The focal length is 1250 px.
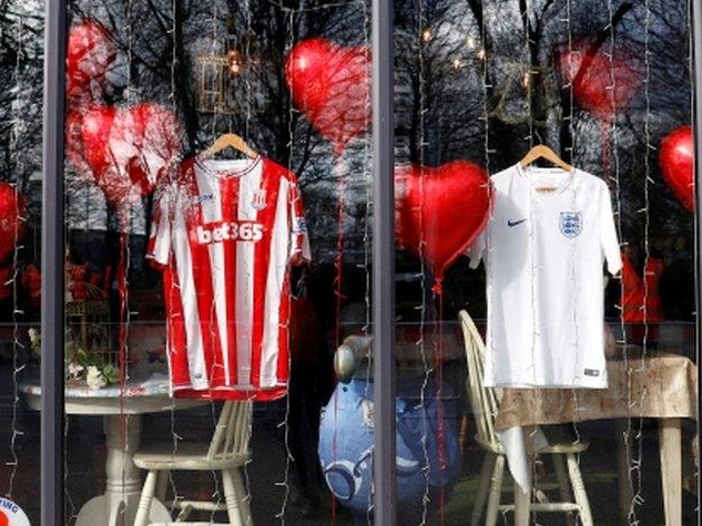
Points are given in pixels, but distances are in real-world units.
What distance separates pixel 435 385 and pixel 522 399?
29cm

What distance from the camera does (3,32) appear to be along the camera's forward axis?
404 cm

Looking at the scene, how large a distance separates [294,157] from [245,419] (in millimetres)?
874

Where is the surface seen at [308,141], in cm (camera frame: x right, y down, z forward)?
(-14, -40, 412)

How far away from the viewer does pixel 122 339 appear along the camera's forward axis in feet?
13.5

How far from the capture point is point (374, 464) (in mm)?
3666

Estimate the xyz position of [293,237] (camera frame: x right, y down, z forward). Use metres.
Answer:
(-0.19, -0.08, 4.11)

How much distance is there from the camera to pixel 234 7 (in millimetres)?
4154

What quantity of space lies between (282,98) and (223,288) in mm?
658

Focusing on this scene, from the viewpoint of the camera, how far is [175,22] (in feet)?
13.6

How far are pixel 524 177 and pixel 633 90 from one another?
486mm

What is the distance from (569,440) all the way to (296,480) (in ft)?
3.02

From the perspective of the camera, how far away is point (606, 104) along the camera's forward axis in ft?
13.8

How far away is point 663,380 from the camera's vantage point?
4152 mm

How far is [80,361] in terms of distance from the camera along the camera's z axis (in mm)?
4040

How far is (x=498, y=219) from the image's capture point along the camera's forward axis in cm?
411

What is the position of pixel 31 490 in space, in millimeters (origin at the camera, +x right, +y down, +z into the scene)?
(-1003, 714, 3961)

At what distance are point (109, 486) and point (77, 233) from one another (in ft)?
2.71
